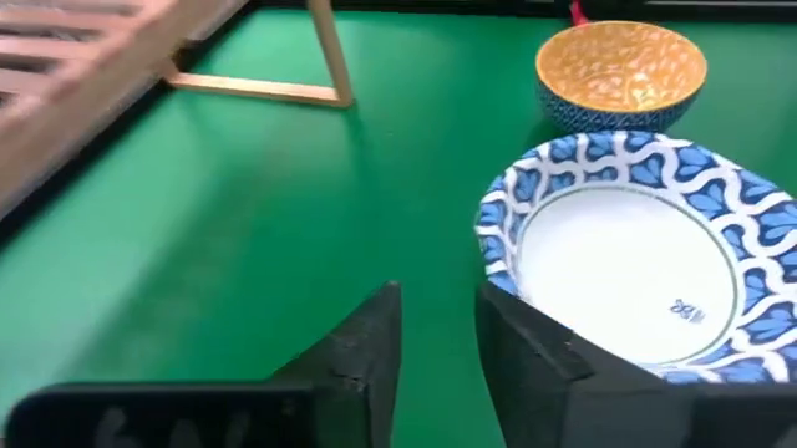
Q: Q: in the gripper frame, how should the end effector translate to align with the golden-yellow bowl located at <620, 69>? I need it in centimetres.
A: right by 18.1 cm / up by 6.7 cm
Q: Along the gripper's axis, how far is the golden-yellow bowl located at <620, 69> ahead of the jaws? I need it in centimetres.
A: about 28.2 cm
